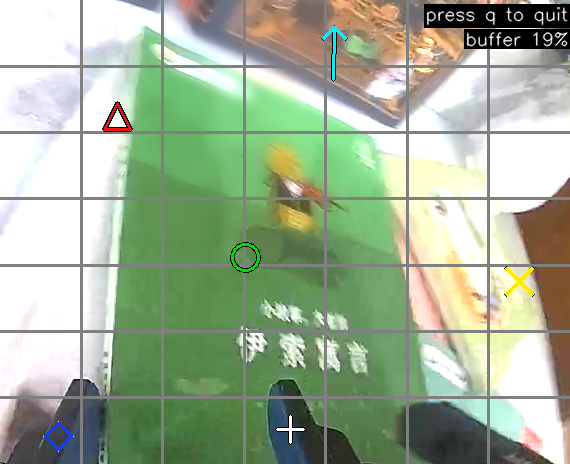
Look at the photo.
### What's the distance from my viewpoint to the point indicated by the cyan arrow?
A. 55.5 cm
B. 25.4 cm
B. 25.4 cm

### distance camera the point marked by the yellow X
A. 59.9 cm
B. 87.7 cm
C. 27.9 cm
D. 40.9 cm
D. 40.9 cm

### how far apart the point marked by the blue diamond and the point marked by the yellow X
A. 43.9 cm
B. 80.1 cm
A. 43.9 cm

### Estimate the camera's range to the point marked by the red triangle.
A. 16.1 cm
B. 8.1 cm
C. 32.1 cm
A. 16.1 cm

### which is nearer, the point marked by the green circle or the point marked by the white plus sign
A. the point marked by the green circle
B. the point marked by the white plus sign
B. the point marked by the white plus sign

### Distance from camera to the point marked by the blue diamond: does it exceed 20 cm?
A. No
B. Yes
A. No

